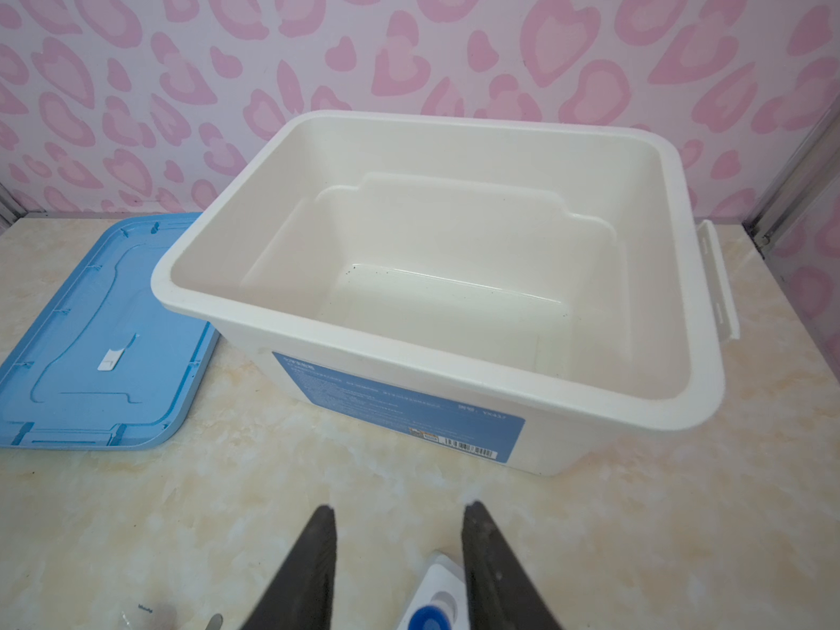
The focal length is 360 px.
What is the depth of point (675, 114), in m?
0.397
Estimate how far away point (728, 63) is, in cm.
35.7
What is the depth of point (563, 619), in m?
0.250
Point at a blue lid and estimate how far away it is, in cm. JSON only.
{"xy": [95, 383], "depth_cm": 39.8}
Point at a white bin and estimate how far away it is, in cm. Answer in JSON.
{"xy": [453, 274], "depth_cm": 42.5}
